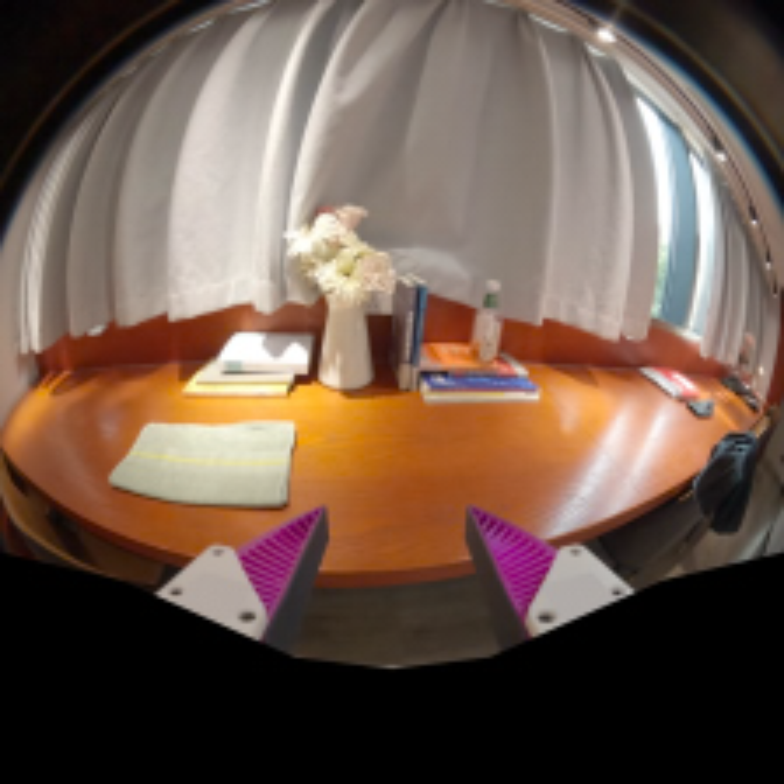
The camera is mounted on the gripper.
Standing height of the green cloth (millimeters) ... 15
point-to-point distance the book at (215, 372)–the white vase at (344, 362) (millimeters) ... 333
